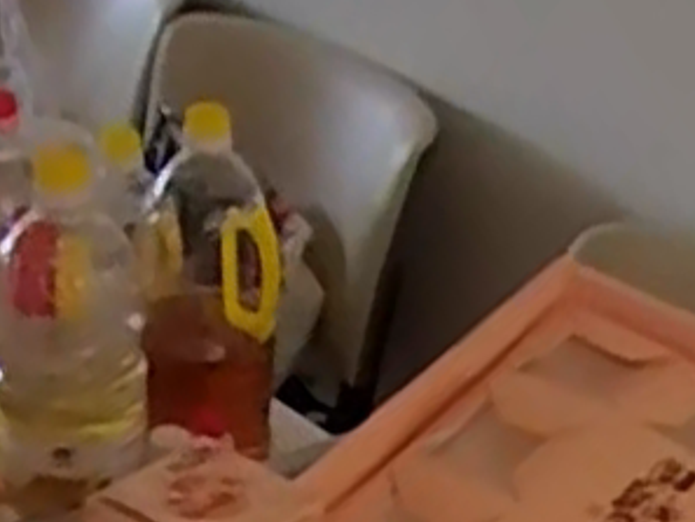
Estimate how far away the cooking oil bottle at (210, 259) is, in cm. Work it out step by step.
Endpoints: (212, 102), (212, 437)
Physical size: about 24.3 cm
Size in pixels = 437 - 102 = 335 px
Focal length: about 1520 px
Depth = focal length * physical size / size in pixels = 1520 * 24.3 / 335 = 110.3 cm
